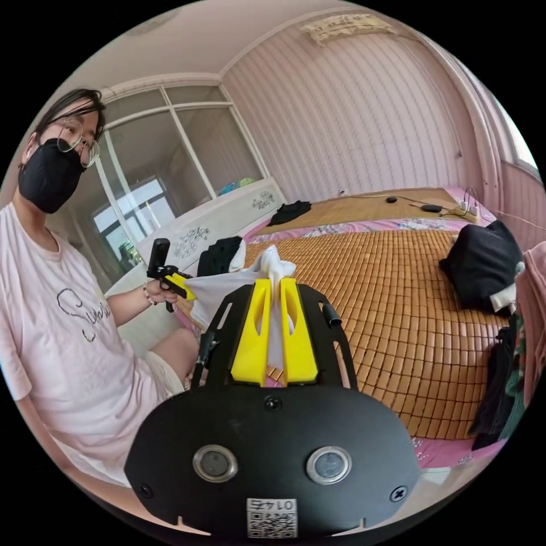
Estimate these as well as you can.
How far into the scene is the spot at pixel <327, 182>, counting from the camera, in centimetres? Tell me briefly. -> In this image, the depth of the spot at pixel <327, 182> is roughly 166.8 centimetres.
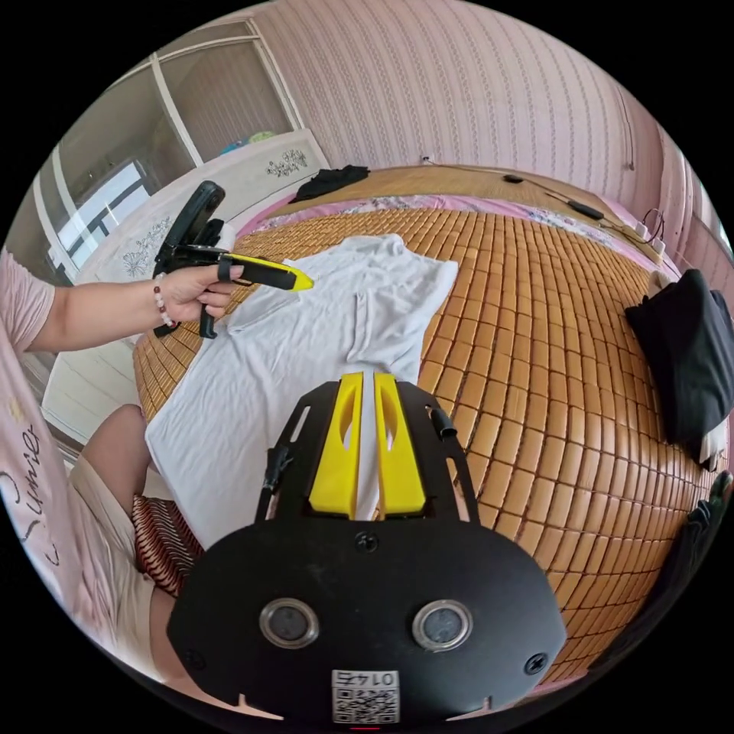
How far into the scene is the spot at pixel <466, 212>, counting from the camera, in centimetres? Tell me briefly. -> In this image, the depth of the spot at pixel <466, 212> is roughly 44.6 centimetres.
